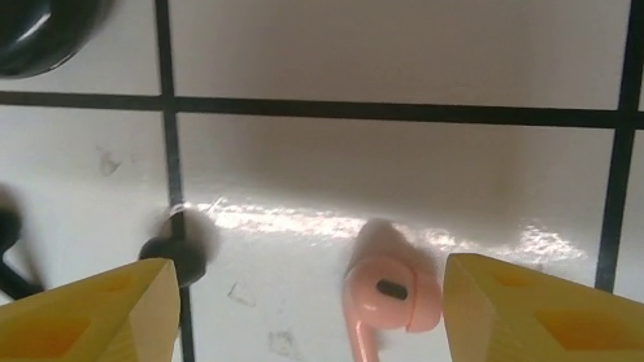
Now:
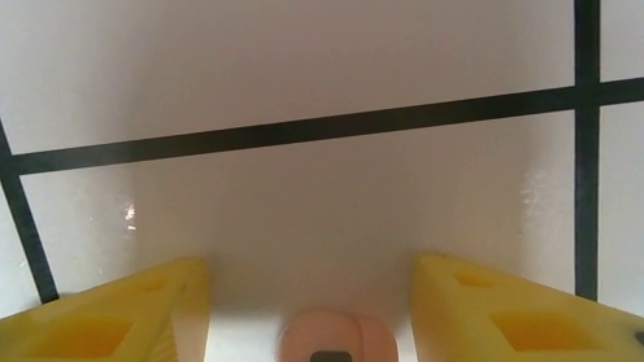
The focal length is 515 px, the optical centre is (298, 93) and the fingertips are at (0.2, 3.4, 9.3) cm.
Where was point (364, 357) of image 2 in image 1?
[416, 294]
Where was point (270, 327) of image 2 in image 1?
[345, 260]
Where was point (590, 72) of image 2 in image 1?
[632, 100]
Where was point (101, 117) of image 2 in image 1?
[243, 78]
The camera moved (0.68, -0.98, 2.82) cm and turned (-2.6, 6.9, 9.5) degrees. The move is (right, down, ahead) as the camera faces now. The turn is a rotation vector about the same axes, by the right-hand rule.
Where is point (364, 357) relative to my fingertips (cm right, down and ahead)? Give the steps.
Match in image 1: (416, 294)
Lens distortion: small
Without the rotation = (416, 294) rotated by (2.6, -6.9, -9.5) degrees = (379, 247)
Parallax in y = 247 - 357 = -110 px
Pixels from centre = 247 - 93 = 154 px
Depth = (focal length * move down - pixels from centre * move ahead) / parallax = (515 * (-0.98) - 154 * 2.82) / (-110) = (-504.7 - 434.28) / (-110) = -938.98 / (-110) = 8.5 cm
Right of the camera = (x - centre x) * depth / focal length = (364 - 298) * 8.5 / 515 = 1.1 cm
Down from the camera = (y - centre y) * depth / focal length = (357 - 93) * 8.5 / 515 = 4.4 cm
From the fingertips = (right, down, depth) - fingertips = (1.1, 4.4, 8.5) - (0.2, 3.4, 9.3) = (0.9, 1.0, -0.8) cm
Between the fingers? yes
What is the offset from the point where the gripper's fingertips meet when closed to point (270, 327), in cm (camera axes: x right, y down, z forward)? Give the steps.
Match in image 1: (345, 260)
Lens distortion: small
Without the rotation = (345, 260) rotated by (2.6, -6.9, -9.5) degrees = (307, 229)
Parallax in y = 229 - 327 = -98 px
Pixels from centre = 229 - 93 = 136 px
Depth = (focal length * move down - pixels from centre * move ahead) / parallax = (515 * (-0.98) - 136 * 2.82) / (-98) = (-504.7 - 383.52) / (-98) = -888.22 / (-98) = 9.1 cm
Right of the camera = (x - centre x) * depth / focal length = (270 - 298) * 9.1 / 515 = -0.5 cm
Down from the camera = (y - centre y) * depth / focal length = (327 - 93) * 9.1 / 515 = 4.1 cm
From the fingertips = (right, down, depth) - fingertips = (-0.5, 4.1, 9.1) - (0.2, 3.4, 9.3) = (-0.7, 0.7, -0.2) cm
Between the fingers? yes
